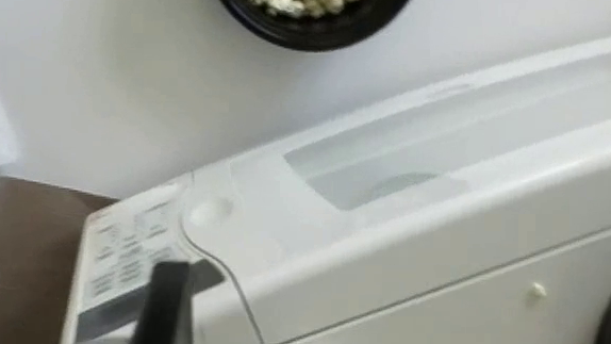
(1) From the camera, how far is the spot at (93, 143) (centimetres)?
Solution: 64.2 cm
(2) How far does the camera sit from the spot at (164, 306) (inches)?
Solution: 5.3 in
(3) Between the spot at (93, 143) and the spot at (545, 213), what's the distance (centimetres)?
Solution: 39.3 cm
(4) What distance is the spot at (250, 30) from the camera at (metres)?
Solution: 0.592 m
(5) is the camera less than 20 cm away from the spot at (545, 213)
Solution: Nope
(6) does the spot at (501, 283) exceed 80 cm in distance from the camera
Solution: Nope
